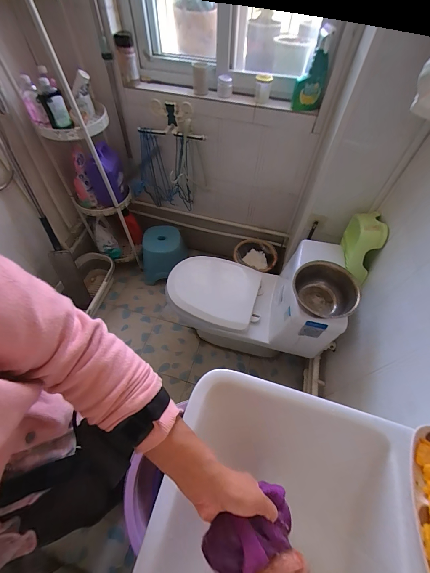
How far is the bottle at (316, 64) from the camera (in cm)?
89.3
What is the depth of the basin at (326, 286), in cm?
80.4
